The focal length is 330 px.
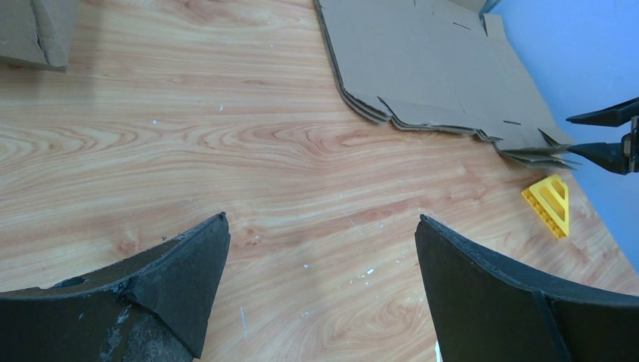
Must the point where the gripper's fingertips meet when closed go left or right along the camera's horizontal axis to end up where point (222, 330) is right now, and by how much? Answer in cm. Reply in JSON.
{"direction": "left", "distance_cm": 7.4}

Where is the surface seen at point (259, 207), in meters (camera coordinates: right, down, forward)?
(-0.060, 0.021, 0.296)

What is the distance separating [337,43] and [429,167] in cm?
21.2

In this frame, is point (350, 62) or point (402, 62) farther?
point (402, 62)

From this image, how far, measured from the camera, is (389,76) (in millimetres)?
480

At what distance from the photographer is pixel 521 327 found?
0.232 ft

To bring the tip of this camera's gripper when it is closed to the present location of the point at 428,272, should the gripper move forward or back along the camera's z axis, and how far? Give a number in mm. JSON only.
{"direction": "back", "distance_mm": 18}

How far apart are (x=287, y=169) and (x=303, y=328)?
148 millimetres

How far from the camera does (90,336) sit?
0.060m

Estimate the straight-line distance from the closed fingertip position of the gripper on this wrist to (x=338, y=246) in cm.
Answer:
17.4

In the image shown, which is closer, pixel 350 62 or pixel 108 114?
pixel 108 114

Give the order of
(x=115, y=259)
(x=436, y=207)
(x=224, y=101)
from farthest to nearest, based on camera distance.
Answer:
(x=436, y=207) > (x=224, y=101) > (x=115, y=259)

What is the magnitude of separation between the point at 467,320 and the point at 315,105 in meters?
0.325

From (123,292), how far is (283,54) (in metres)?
0.378

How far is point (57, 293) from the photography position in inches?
2.47

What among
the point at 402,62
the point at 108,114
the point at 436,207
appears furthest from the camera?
the point at 402,62

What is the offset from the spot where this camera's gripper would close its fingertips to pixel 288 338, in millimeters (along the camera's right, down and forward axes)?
(-28, 106, 108)

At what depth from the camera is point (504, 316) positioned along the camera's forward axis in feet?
0.252

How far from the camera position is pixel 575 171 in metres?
0.680

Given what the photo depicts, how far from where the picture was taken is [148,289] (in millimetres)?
80

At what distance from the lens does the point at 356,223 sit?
0.340 metres

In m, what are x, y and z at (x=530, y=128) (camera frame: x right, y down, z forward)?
(0.406, -0.110, 0.641)

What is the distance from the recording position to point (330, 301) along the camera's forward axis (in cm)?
28.9

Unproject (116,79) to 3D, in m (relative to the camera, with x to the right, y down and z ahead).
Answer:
(-0.184, -0.091, 0.283)

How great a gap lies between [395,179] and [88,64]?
0.328 m

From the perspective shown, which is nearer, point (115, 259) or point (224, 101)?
point (115, 259)

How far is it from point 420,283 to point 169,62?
34.1 centimetres
